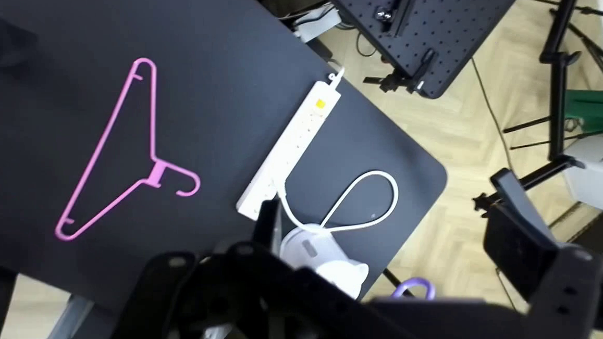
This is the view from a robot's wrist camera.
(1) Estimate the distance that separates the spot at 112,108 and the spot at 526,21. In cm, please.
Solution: 191.0 cm
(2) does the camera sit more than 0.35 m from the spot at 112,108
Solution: Yes
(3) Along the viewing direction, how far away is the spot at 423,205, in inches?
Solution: 38.6 in
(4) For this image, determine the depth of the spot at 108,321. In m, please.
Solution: 0.824 m
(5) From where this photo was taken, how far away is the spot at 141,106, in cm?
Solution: 72.1 cm
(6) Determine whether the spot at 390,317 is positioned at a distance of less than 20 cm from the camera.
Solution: Yes
